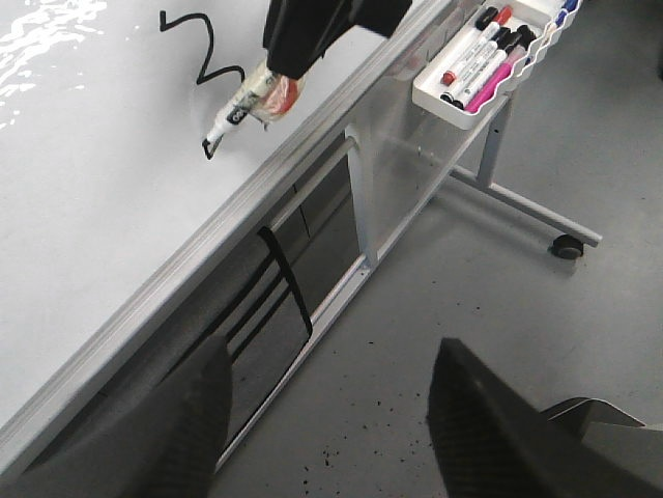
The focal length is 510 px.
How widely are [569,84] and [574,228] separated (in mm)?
520

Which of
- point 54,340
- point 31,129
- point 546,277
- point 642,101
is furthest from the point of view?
point 642,101

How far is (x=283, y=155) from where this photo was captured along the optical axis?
0.379 meters

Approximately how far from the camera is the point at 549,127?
1.379 meters

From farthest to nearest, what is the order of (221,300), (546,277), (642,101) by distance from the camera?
(642,101) > (546,277) > (221,300)

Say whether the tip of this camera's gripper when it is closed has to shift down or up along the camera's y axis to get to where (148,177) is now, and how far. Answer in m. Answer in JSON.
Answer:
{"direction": "up", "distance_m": 0.065}

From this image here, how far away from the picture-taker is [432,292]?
3.866 feet

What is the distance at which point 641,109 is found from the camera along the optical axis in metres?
1.383

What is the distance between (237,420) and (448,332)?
62.2 cm

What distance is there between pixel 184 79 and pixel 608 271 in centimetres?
111.9

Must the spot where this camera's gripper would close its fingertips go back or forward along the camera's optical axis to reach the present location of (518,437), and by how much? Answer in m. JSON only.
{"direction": "back", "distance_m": 0.041}

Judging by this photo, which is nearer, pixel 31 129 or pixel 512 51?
pixel 31 129

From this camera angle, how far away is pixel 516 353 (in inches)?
42.90

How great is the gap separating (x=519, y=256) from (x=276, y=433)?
673mm

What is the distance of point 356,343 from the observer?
113.1 centimetres

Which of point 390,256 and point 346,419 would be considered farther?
point 390,256

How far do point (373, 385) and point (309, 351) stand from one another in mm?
392

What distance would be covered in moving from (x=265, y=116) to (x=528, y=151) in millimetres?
1172

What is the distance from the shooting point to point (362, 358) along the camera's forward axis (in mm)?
1113

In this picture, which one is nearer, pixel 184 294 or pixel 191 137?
pixel 191 137

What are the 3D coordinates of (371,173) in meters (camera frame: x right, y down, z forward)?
(0.046, -0.064, 0.600)

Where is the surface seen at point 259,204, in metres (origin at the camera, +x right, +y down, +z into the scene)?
(-0.053, -0.017, 0.373)

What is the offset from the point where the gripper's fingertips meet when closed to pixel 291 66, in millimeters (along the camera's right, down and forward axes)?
(-22, -124, 172)

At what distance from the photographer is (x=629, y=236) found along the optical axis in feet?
3.950

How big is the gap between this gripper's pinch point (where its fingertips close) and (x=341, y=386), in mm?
1015

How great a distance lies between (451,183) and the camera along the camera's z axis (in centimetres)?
132.5

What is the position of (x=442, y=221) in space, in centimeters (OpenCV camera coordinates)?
(27.5, -1.7, 127.0)
